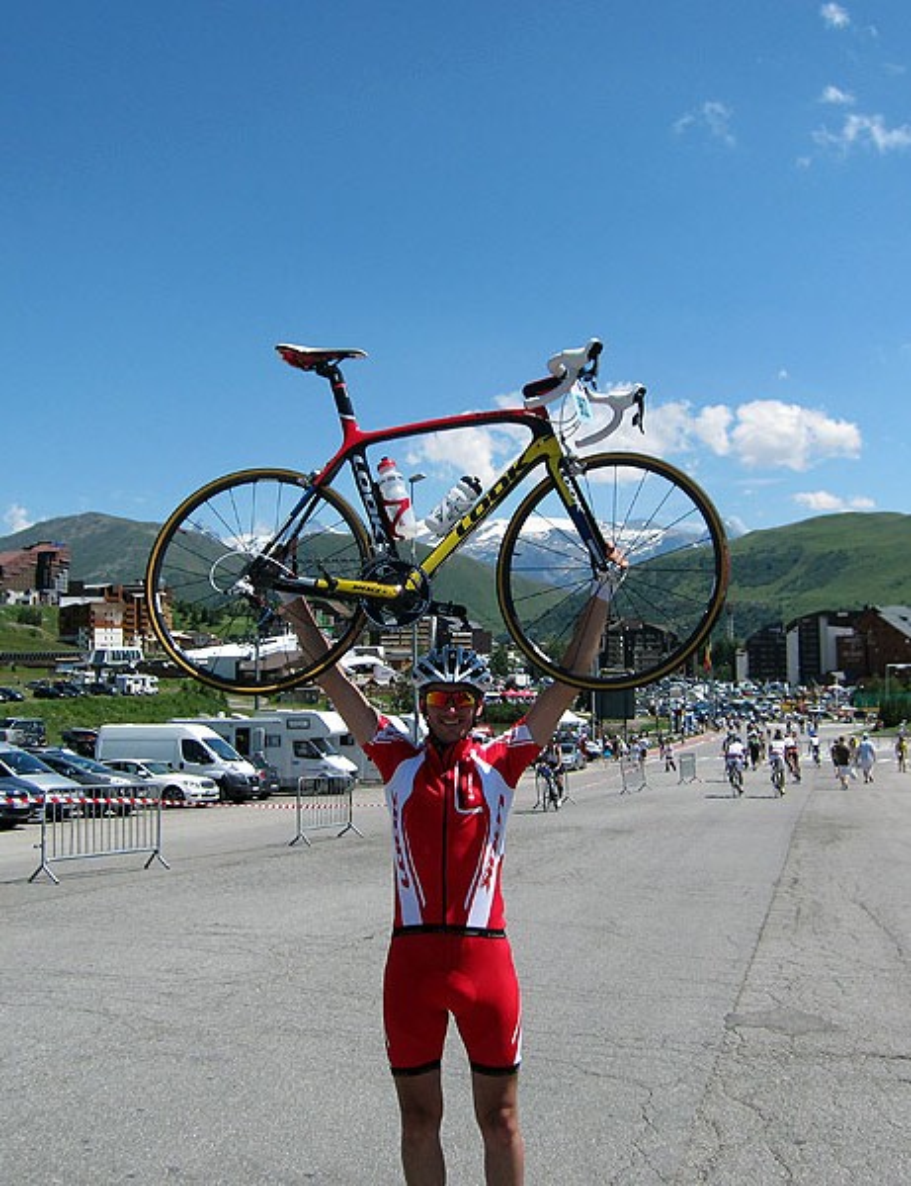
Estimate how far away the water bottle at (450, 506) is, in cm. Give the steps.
Endpoints: (479, 479), (430, 532)
True size ≈ 33.7 cm
Apparent size = sqrt((479 - 430)^2 + (532 - 479)^2) = 72 px
Focal length ≈ 1170 px
Depth = focal length * true size / apparent size = 1170 * 33.7 / 72 = 547.6 cm
